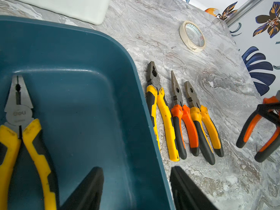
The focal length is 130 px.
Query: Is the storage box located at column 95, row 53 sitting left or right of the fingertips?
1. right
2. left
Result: 2
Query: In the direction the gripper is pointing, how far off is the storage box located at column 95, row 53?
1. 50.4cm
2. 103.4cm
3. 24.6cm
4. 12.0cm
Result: 4
